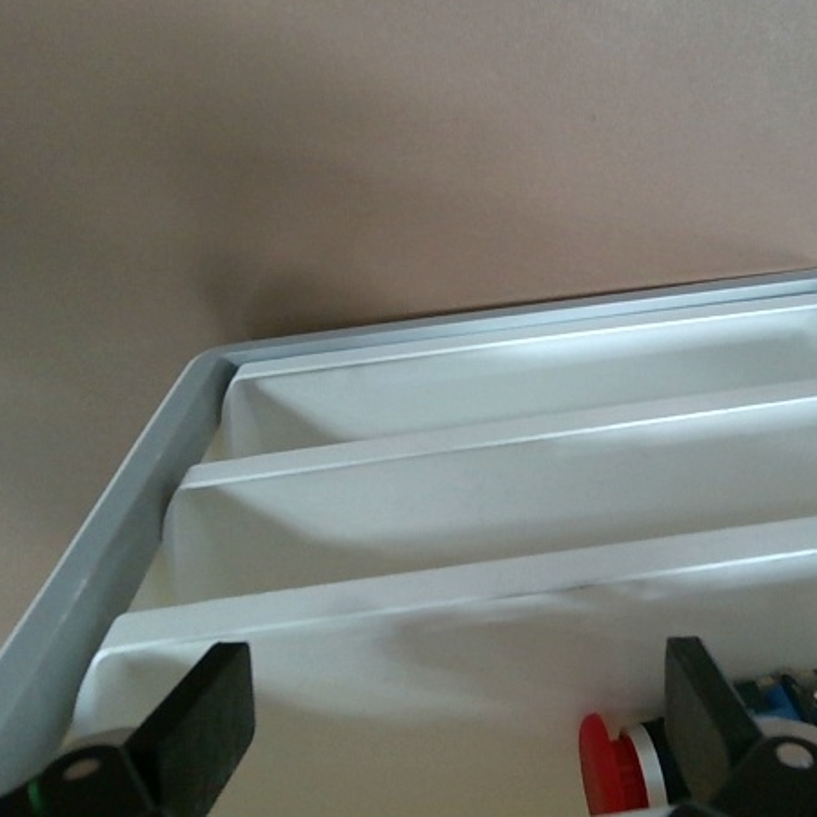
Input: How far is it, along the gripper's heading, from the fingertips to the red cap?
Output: ~0.8 inches
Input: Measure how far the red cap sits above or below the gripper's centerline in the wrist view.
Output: down by 1.7 inches
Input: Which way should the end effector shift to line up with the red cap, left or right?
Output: right
